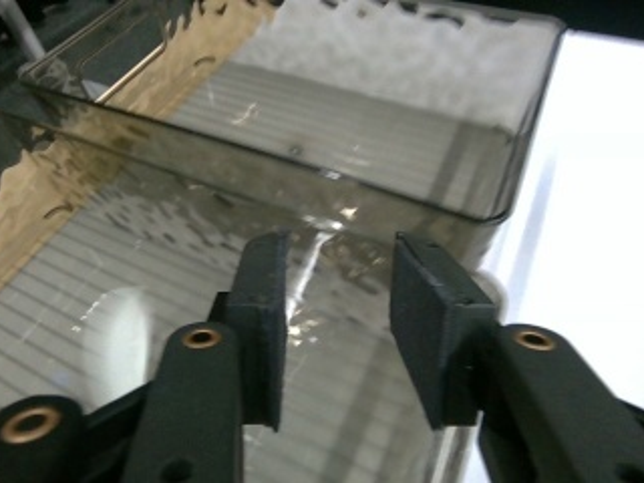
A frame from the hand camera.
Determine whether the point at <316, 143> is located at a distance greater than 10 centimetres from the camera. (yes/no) Yes
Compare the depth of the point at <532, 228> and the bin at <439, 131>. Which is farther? The bin at <439, 131>
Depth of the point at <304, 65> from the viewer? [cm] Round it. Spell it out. Thirty-three centimetres
